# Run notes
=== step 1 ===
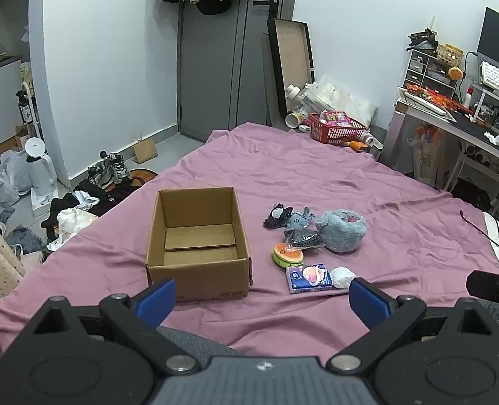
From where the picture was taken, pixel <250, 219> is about 2.0 feet away.
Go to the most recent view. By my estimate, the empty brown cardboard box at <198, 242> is 1.8 feet from the camera.
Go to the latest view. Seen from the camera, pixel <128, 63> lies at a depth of 4.4 feet.
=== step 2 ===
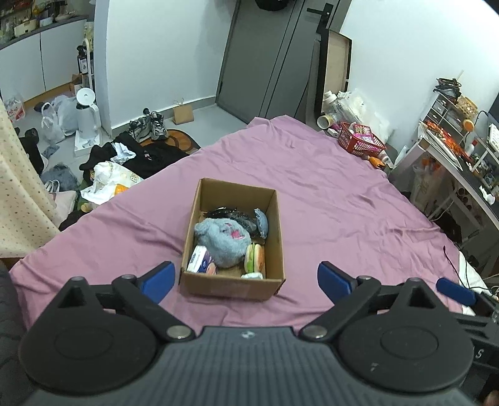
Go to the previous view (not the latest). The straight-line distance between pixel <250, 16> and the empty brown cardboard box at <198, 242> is 4.2 feet.
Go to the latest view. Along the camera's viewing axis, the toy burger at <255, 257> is 1.2 feet out.
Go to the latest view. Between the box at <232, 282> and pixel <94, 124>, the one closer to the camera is the box at <232, 282>.
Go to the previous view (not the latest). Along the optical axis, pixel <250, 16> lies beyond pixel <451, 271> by 2.6 feet.
